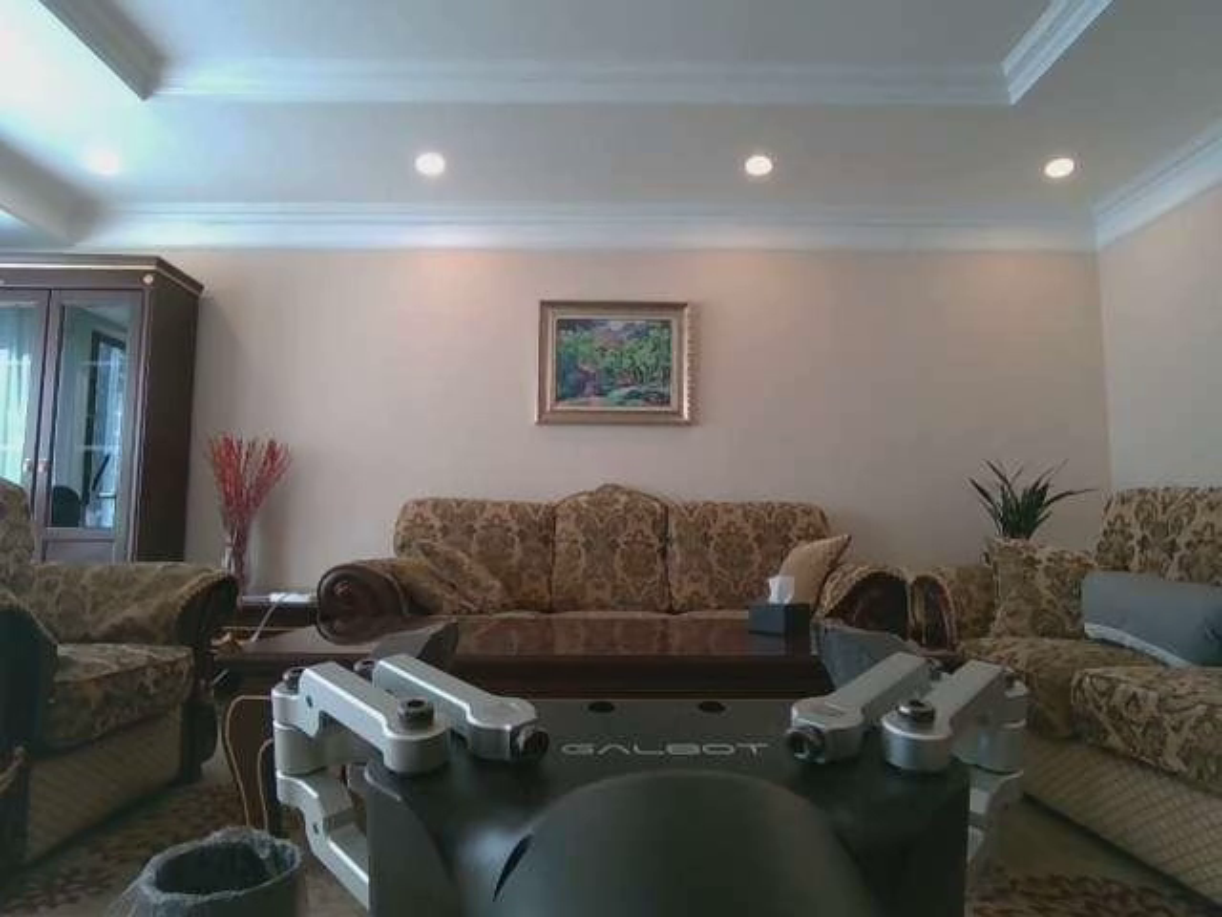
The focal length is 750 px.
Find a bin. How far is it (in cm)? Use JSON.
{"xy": [216, 877], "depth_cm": 124.5}
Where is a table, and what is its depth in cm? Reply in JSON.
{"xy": [575, 652], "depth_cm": 174.6}
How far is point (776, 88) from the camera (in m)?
3.01
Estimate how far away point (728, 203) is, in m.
3.96
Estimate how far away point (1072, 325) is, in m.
3.97
